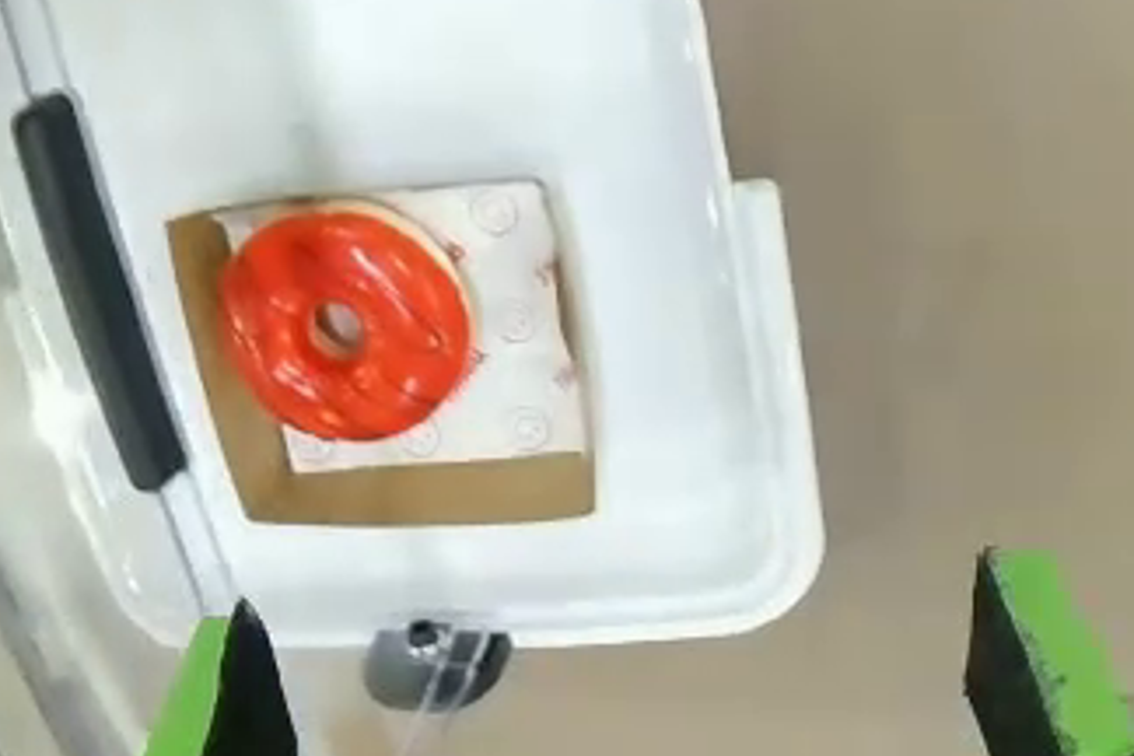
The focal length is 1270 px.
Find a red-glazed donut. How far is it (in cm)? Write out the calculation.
Location: (344, 306)
Opposite edges: (225, 322), (470, 322)
Size in pixels = 470 - 225 = 245 px
True size ~ 8.4 cm
Distance = focal length * true size / size in pixels = 1270 * 8.4 / 245 = 43.5 cm
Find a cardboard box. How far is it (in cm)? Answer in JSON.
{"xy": [537, 488], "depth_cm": 45.2}
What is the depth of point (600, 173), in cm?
42.5
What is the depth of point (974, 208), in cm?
42.8
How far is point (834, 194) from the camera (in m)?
0.430
